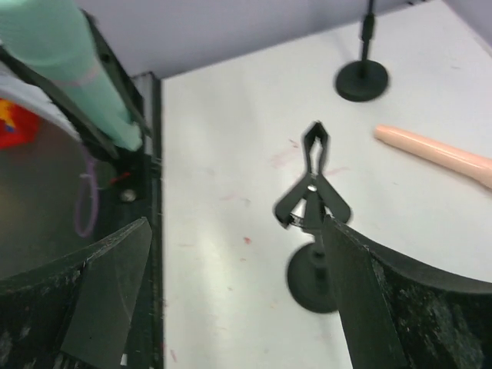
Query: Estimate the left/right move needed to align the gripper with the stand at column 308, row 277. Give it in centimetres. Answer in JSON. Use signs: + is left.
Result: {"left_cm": -10}
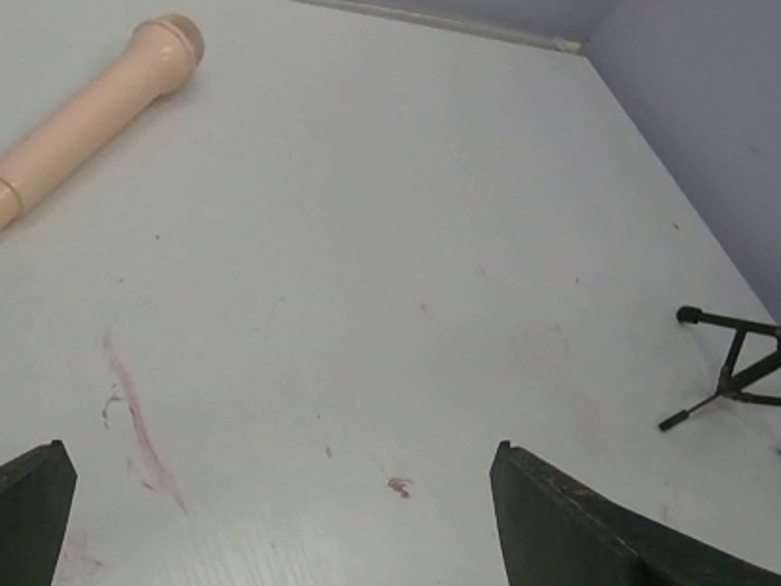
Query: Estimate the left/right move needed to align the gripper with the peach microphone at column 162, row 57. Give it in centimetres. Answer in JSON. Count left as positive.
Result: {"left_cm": 9}
